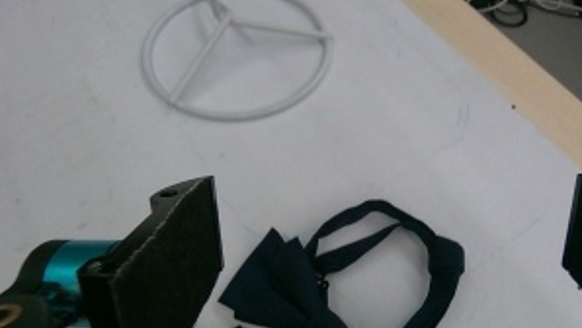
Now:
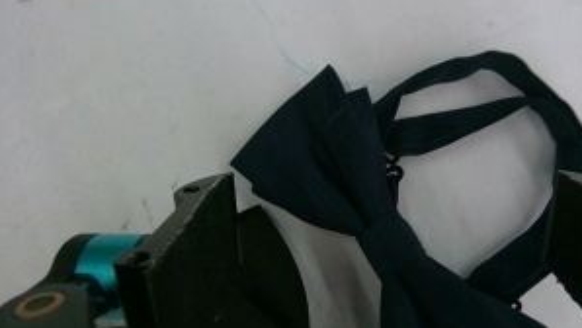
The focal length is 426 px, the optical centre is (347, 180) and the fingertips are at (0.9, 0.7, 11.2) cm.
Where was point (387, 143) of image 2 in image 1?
[316, 267]
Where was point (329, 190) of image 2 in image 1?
[282, 303]
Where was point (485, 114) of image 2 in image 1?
[376, 238]
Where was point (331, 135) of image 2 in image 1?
[278, 269]
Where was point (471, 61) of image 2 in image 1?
[360, 208]
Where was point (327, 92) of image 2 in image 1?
[273, 244]
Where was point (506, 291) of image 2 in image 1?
out of view
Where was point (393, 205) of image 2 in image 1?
[324, 304]
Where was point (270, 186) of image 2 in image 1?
[246, 310]
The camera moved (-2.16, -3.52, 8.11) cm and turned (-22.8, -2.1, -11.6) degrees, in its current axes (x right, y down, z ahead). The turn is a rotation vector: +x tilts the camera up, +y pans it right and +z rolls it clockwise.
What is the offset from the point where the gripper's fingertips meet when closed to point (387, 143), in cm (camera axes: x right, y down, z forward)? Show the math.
In image 1: (316, 267)
Lens distortion: small
Without the rotation = (316, 267) rotated by (22.8, 2.1, 11.6) degrees = (332, 90)
Shift in x = 332 − 387 = -55 px
Pixels from centre = 332 − 347 = -15 px
Depth = (focal length × move right − pixels from centre × move ahead) ÷ shift = (426 × (-2.16) − (-15) × 8.11) ÷ (-55) = (-920.16 − (-121.65)) ÷ (-55) = -798.51 ÷ (-55) = 14.5 cm
Right of the camera = (x − centre x) × depth ÷ focal length = (387 − 347) × 14.5 ÷ 426 = 1.4 cm
Down from the camera = (y − centre y) × depth ÷ focal length = (143 − 180) × 14.5 ÷ 426 = -1.3 cm
From the fingertips = (right, down, depth) − fingertips = (1.4, -1.3, 14.5) − (0.9, 0.7, 11.2) = (0.5, -2.0, 3.3) cm
Between the fingers? no
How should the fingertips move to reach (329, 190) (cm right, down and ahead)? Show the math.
In image 1: (282, 303)
Lens distortion: small
Without the rotation = (282, 303) rotated by (22.8, 2.1, 11.6) degrees = (294, 117)
Shift in y = 117 − 190 = -73 px
Pixels from centre = 117 − 180 = -63 px
Depth = (focal length × move down − pixels from centre × move ahead) ÷ shift = (426 × (-3.52) − (-63) × 8.11) ÷ (-73) = (-1499.52 − (-510.93)) ÷ (-73) = -988.59 ÷ (-73) = 13.5 cm
Right of the camera = (x − centre x) × depth ÷ focal length = (329 − 347) × 13.5 ÷ 426 = -0.6 cm
Down from the camera = (y − centre y) × depth ÷ focal length = (190 − 180) × 13.5 ÷ 426 = 0.3 cm
From the fingertips = (right, down, depth) − fingertips = (-0.6, 0.3, 13.5) − (0.9, 0.7, 11.2) = (-1.5, -0.4, 2.3) cm
Between the fingers? no
